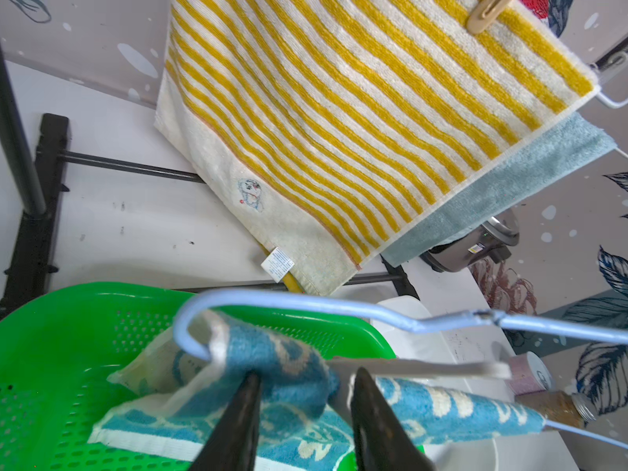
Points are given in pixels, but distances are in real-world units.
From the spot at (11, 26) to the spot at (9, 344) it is 47.9 centimeters.
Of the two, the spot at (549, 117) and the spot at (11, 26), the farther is the spot at (11, 26).
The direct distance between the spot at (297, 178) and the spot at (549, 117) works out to 22.4 centimeters.
